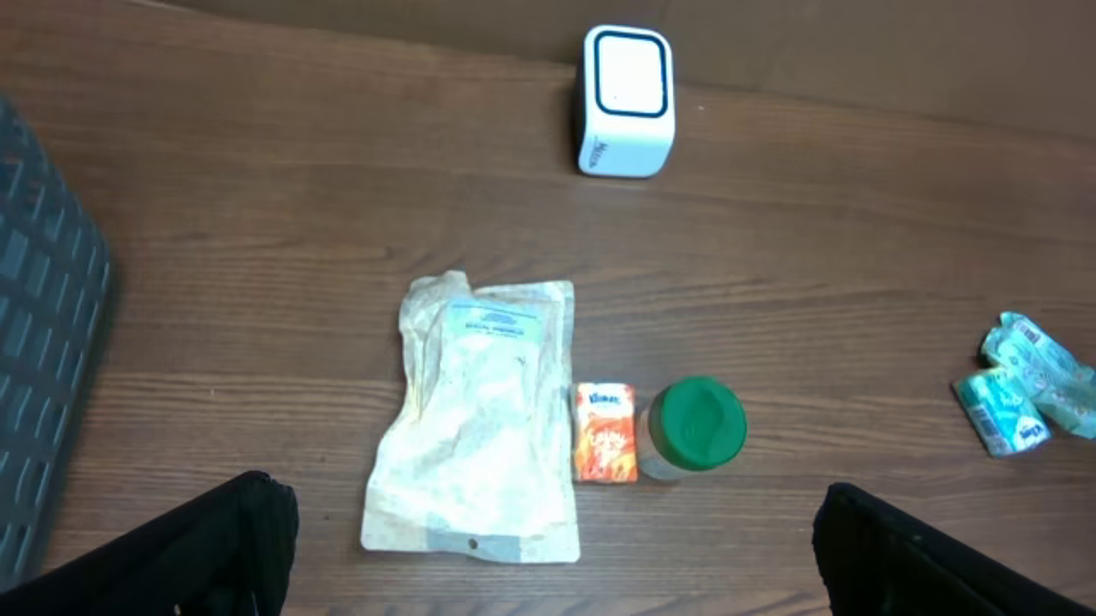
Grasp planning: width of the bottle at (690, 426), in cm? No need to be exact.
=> A gripper closing on the bottle at (690, 426) needs an opening of about 8 centimeters.
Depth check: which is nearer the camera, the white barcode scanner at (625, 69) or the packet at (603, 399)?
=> Out of the white barcode scanner at (625, 69) and the packet at (603, 399), closest to the camera is the packet.
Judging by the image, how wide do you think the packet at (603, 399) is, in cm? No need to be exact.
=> Measured across, the packet at (603, 399) comes to 5 centimeters.
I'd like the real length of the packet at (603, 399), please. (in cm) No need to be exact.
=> Along its longest axis, the packet at (603, 399) measures 7 centimeters.
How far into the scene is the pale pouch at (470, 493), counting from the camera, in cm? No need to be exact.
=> Looking through the camera, the pale pouch at (470, 493) is about 40 centimeters away.
